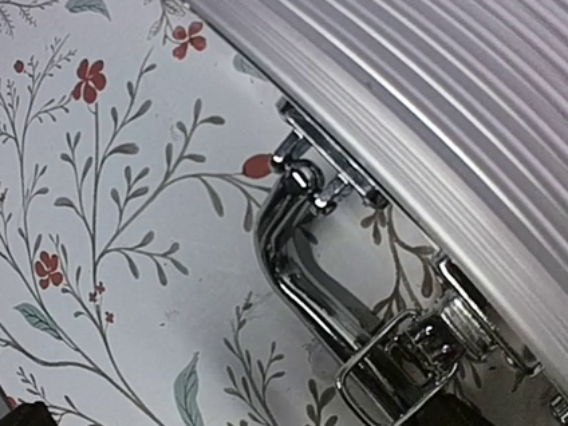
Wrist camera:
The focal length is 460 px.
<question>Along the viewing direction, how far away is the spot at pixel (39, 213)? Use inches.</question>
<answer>6.6</answer>
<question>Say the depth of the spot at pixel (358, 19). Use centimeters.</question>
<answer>6.8</answer>
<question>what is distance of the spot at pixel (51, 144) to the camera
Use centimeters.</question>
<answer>16.7</answer>
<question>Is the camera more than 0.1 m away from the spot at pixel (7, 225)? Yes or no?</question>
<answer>yes</answer>
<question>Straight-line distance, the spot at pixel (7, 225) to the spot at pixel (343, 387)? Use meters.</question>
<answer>0.152</answer>
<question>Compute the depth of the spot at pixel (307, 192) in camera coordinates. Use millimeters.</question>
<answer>106</answer>
